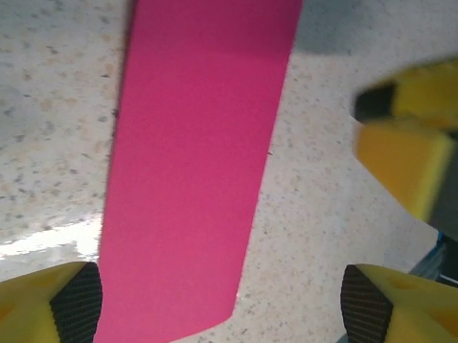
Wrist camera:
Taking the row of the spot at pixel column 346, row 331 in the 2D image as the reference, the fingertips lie above it.
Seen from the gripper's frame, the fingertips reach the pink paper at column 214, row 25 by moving 0.4 cm to the left, 4.3 cm up and 11.5 cm forward.
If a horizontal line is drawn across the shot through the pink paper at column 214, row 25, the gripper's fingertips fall below it.
